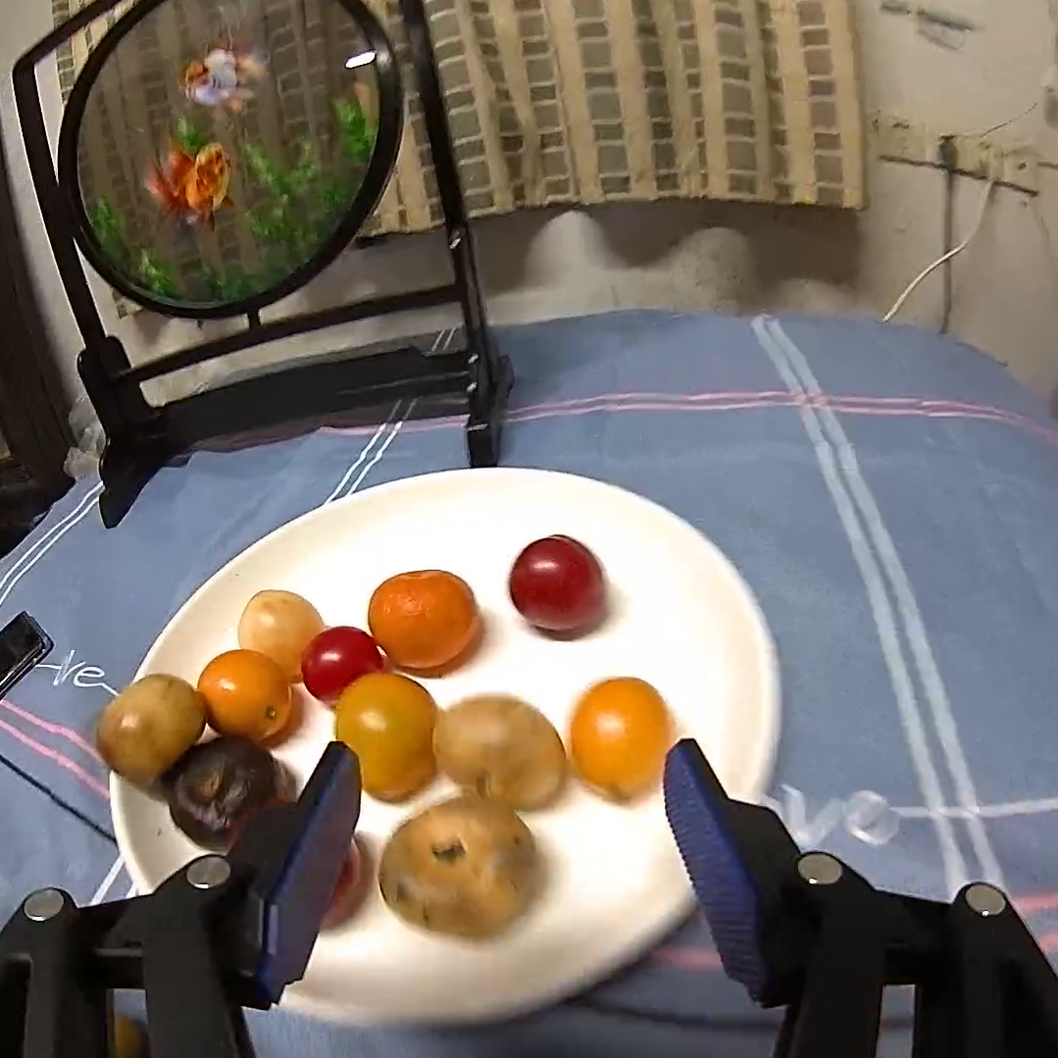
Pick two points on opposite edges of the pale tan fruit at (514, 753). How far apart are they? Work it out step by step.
Actual span: about 4.4 cm
Edge pixels: (434, 728), (569, 771)
Apparent span = sqrt((569 - 434)^2 + (771 - 728)^2) = 142 px
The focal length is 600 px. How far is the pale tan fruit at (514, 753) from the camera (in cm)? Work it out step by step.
Distance from the camera = focal length * actual span / apparent span = 600 * 4.4 / 142 = 18.6 cm
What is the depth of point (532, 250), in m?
0.91
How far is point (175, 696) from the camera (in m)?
0.19
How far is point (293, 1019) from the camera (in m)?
0.15
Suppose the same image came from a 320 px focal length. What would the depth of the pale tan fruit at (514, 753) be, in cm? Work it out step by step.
Distance from the camera = focal length * actual span / apparent span = 320 * 4.4 / 142 = 9.9 cm
